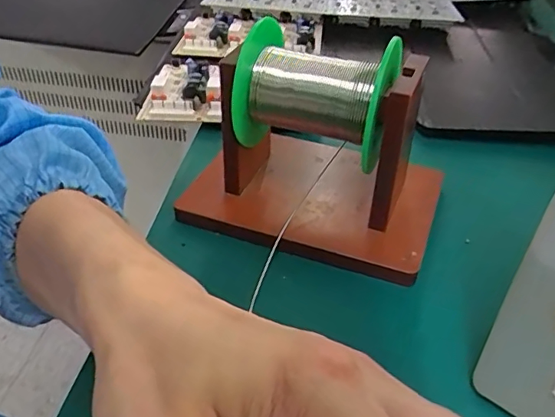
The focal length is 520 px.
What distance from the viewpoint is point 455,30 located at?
545mm

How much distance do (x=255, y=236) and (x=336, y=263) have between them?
0.046m

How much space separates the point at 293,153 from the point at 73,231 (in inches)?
6.77

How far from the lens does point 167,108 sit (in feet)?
1.246

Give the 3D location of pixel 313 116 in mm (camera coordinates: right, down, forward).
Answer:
(18, -47, 267)

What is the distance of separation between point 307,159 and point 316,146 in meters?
0.013

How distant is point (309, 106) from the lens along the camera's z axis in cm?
26.8

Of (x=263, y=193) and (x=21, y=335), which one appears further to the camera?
(x=21, y=335)

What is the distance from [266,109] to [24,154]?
121 millimetres

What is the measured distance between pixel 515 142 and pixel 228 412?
31.7cm

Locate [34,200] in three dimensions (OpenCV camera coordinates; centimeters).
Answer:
(-10.9, -0.4, 23.1)

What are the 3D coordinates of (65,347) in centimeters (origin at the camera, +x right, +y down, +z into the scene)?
(-44.1, 28.9, 107.6)

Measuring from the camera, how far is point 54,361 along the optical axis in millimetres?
1059

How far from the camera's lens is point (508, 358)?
0.636 feet

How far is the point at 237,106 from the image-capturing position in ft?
0.887

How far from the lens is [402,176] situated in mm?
319

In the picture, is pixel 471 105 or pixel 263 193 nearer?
pixel 263 193

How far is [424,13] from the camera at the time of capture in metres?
0.527

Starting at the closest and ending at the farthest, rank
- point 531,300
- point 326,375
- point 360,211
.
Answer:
1. point 326,375
2. point 531,300
3. point 360,211

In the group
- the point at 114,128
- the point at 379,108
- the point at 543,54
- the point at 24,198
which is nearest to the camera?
the point at 24,198

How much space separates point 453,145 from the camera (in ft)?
1.239

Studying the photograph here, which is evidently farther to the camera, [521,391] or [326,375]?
[521,391]

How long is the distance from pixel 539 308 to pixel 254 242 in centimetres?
15.0
